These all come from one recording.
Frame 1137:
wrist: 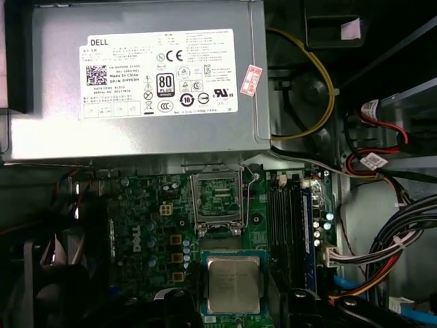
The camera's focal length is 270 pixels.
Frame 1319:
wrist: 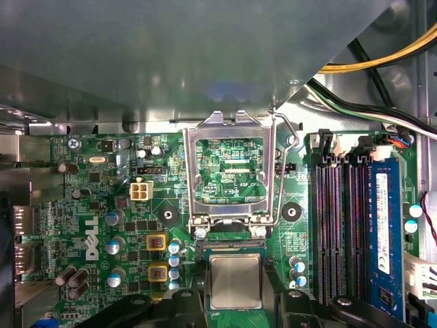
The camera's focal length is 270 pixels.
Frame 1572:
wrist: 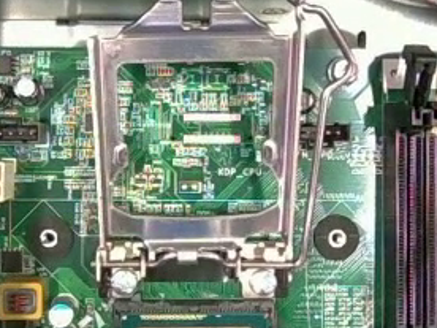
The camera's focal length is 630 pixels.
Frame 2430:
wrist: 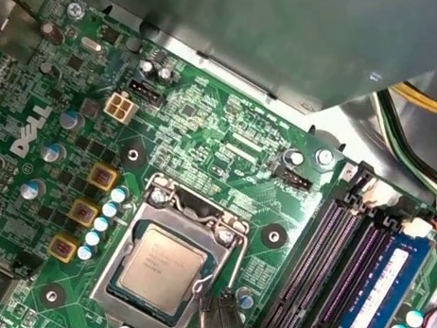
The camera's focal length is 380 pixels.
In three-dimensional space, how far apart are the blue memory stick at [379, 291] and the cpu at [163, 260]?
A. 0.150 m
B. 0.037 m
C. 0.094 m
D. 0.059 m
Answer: C
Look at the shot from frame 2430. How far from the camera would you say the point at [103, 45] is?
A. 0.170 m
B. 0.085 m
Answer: A
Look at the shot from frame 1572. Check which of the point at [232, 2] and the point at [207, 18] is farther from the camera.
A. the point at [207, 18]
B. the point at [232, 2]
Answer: A
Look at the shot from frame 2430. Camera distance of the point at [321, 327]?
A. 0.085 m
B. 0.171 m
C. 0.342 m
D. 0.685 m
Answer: B
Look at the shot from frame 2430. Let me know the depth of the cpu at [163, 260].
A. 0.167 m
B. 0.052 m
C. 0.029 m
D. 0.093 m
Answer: A
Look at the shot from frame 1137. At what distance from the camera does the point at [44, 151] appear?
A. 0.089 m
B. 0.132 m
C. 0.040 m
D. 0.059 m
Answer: B
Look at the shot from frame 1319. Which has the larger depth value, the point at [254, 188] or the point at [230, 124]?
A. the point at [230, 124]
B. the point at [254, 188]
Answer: B
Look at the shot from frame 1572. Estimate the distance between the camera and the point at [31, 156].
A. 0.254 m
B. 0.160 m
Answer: B
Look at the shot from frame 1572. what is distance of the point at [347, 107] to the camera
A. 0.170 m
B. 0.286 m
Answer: A
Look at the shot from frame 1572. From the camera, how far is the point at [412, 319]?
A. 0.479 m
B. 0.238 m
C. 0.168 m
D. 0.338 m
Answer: C
